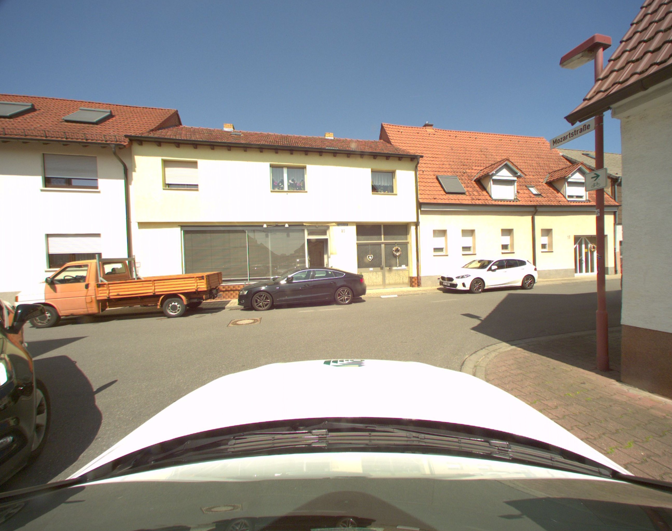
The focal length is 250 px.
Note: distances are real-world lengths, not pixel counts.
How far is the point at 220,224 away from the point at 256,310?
4575 mm

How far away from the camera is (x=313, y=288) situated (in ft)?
28.7

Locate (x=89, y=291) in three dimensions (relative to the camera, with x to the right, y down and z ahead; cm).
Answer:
(-734, 79, 733)

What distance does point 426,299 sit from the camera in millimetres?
9319

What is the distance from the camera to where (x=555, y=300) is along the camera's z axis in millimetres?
8009

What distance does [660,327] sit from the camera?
269cm

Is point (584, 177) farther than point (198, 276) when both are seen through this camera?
No

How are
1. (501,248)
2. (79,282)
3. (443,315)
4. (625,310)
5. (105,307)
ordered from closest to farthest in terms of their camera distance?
(625,310) < (443,315) < (79,282) < (105,307) < (501,248)

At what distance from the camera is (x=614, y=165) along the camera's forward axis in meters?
2.99

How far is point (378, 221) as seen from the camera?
40.1 ft

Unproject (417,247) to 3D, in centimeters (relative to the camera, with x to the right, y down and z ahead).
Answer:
(391, -84, 1280)

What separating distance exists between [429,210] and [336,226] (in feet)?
16.3

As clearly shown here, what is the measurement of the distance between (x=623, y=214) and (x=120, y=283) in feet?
35.6

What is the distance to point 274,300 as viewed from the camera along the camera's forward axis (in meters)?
8.44

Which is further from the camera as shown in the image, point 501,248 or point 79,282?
point 501,248

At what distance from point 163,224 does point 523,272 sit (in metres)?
15.4

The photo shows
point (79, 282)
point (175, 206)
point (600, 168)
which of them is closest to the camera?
point (600, 168)

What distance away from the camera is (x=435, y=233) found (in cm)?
1331

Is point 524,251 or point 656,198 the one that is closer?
point 656,198

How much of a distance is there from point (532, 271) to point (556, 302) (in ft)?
13.1

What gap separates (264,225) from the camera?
1111 cm

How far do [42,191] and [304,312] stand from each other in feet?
36.4

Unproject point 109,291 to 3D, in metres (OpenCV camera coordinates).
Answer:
(-6.81, 0.80, 7.41)
